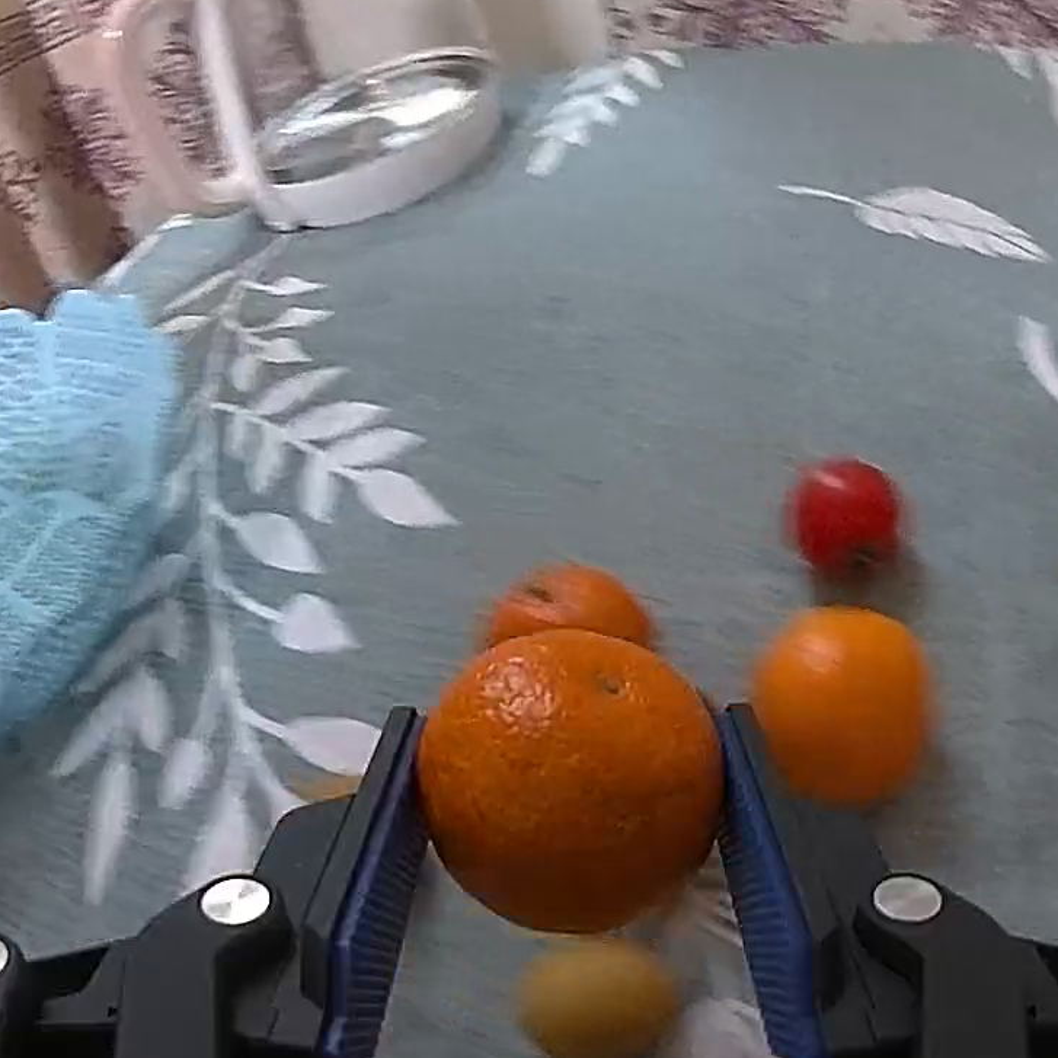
Input: Please check if the big orange near (x=566, y=760)'s width goes beyond 53 millimetres.
A) Yes
B) No
Output: B
Input: Report the depth value at the big orange near (x=566, y=760).
A) 50 millimetres
B) 98 millimetres
C) 192 millimetres
Output: B
Input: how far the yellowish fruit near (x=591, y=1003) from the big orange near (x=566, y=760)
A) 16 millimetres
B) 27 millimetres
C) 44 millimetres
D) 73 millimetres
Output: D
Input: Which of the yellowish fruit near (x=591, y=1003) and the red tomato near (x=841, y=504) is the camera farther from?
A) the yellowish fruit
B) the red tomato
Output: B
